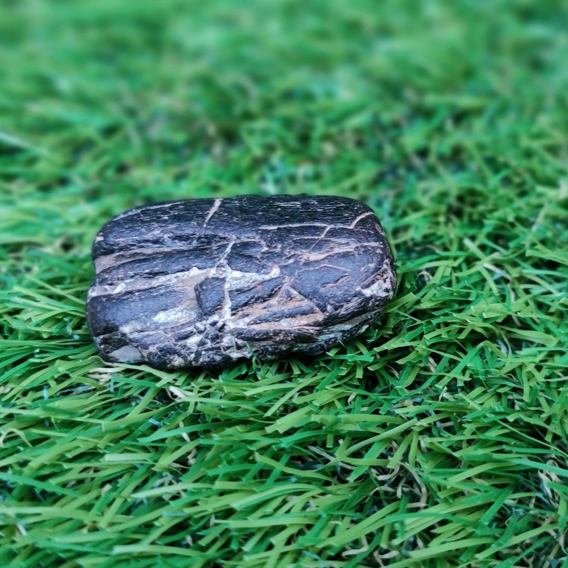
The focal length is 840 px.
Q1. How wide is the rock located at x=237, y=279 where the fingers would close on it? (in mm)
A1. It measures about 32 mm.

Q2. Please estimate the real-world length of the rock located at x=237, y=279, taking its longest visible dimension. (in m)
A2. It's 0.062 m long.

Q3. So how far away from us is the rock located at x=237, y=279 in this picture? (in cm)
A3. I'd estimate 17.1 cm.

